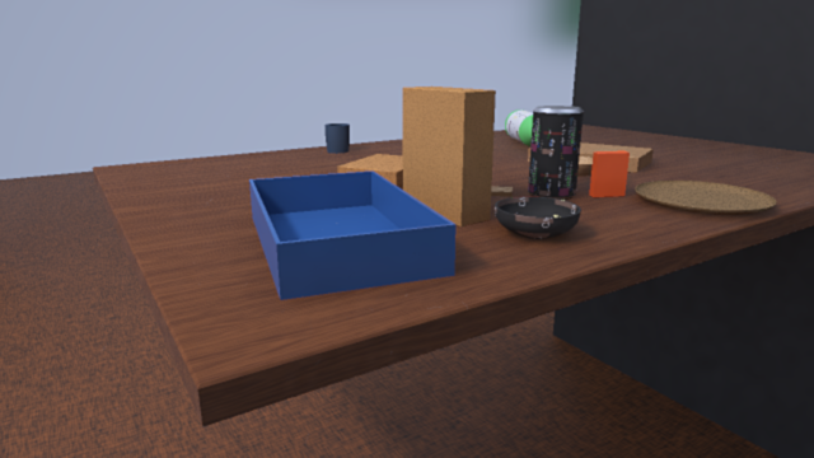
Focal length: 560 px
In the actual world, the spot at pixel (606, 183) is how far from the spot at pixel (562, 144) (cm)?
9.3
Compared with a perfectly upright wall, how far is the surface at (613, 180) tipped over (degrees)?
0
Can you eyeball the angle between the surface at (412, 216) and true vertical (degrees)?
0
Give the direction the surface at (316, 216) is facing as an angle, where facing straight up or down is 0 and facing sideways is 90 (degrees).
1
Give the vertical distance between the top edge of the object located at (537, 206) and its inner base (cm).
2.4
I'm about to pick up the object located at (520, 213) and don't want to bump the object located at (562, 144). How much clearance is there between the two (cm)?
11.1
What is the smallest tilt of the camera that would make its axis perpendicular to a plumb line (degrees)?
17
